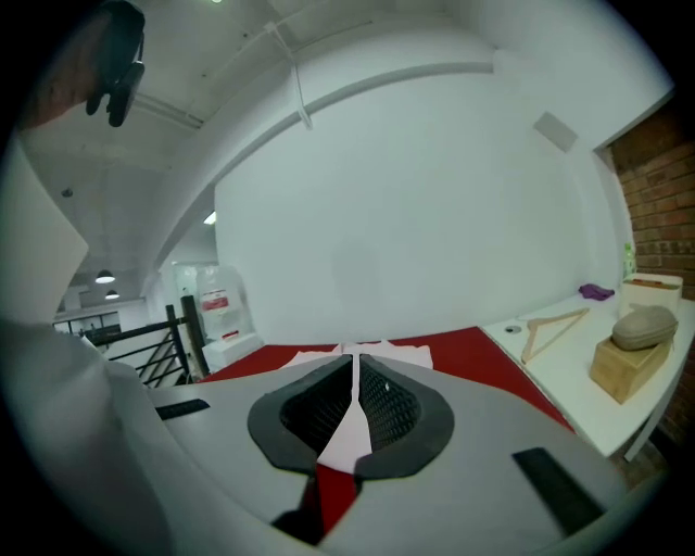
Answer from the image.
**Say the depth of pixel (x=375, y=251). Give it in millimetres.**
Roughly 701 mm.

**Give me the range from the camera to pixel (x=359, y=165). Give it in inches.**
Estimated at 27.3 in.

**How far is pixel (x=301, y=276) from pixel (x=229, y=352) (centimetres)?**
That's roughly 59.3 cm.

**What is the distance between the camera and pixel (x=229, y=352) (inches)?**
It's 28.4 in away.

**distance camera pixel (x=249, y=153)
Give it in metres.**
Somewhere near 0.922 m.

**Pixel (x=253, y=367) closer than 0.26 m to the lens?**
No

